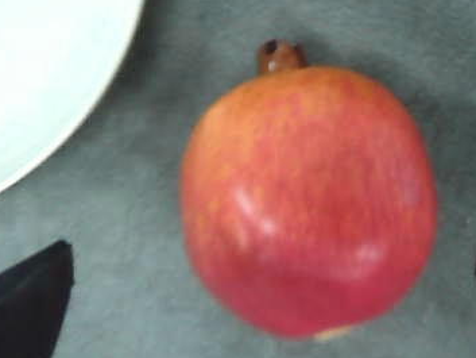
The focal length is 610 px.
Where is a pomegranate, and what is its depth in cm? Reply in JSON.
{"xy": [308, 185], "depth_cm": 15.1}
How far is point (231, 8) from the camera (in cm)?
23.7
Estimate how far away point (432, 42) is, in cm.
23.0
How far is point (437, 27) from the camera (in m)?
0.23
